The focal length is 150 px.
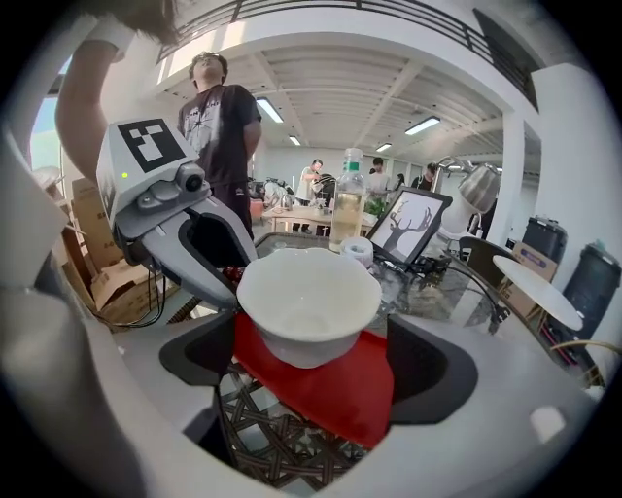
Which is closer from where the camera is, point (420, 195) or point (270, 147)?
point (420, 195)

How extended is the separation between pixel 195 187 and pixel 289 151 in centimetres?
540.7

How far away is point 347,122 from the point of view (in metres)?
3.195

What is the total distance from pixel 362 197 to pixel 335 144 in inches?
212.11

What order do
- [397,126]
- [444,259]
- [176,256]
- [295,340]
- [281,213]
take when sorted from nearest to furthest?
[295,340], [176,256], [444,259], [281,213], [397,126]

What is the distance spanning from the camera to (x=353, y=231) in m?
0.340

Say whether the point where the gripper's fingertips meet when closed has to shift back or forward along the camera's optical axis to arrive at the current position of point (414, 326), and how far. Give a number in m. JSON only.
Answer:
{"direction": "back", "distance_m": 0.037}

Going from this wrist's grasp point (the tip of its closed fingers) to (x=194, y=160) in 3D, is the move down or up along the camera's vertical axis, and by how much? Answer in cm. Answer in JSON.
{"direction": "up", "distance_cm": 13.9}

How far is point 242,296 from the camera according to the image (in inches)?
3.56

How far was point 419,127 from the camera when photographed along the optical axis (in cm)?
214.1

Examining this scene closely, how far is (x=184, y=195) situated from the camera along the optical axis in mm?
112

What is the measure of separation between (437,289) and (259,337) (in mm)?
332

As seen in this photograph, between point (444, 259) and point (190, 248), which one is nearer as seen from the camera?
point (190, 248)

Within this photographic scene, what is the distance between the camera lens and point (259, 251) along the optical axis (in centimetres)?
36.0

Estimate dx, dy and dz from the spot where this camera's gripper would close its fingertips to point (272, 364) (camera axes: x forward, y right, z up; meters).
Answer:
(0.014, -0.030, -0.066)

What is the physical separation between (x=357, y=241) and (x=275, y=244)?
21.5 cm

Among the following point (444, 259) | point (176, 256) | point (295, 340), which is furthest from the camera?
point (444, 259)

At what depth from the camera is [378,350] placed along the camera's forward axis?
135 mm

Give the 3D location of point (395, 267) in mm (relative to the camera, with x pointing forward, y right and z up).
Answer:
(306, 194, -52)

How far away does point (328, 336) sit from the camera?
0.226ft

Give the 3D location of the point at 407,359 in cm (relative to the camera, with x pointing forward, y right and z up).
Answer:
(6.6, 6.0, -7.0)

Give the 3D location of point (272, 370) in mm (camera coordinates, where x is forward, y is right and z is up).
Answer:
(115, -36, -121)

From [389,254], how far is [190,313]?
400 millimetres

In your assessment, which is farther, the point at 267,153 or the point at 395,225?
the point at 267,153

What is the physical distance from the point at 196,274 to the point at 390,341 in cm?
15.5

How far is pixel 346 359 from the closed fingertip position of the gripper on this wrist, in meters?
0.083

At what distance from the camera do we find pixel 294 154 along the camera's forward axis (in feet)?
14.803
